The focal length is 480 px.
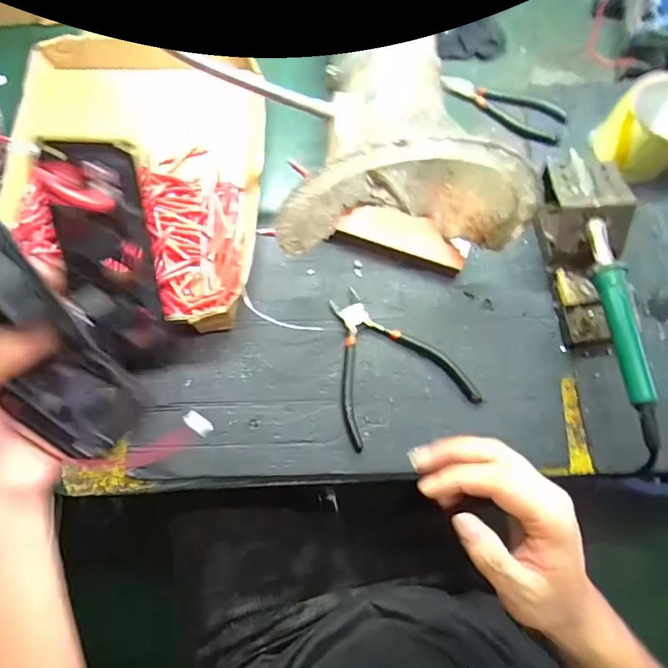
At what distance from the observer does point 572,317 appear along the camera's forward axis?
1.575 ft

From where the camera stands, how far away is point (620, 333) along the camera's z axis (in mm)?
409

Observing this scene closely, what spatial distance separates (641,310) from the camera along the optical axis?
0.50 m

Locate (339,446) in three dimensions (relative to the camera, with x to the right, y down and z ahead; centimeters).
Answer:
(0.5, 10.4, 44.7)

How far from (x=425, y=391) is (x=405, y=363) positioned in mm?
33

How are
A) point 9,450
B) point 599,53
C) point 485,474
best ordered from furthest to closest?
point 599,53, point 485,474, point 9,450

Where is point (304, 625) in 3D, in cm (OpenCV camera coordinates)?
(-2.9, 29.0, 48.2)

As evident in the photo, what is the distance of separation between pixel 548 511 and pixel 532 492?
1.3 cm

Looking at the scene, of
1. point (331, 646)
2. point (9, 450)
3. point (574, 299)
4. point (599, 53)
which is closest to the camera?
point (9, 450)

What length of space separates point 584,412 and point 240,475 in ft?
1.10

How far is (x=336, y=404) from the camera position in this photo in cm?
45.3

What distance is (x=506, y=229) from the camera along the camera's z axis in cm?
43.3

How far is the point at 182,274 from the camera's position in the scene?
465 mm

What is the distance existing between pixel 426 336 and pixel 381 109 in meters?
0.21

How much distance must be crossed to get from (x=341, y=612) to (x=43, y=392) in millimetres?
357

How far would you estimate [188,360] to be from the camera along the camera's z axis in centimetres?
46.3

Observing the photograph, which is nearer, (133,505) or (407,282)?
(407,282)

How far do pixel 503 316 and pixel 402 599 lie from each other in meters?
0.29

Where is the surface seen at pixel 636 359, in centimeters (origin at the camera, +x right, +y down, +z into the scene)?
(24.8, 2.1, 39.6)

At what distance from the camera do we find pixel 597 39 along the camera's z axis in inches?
23.25

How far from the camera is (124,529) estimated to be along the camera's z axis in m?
0.86

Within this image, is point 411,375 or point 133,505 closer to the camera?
point 411,375

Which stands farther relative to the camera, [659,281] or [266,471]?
[659,281]
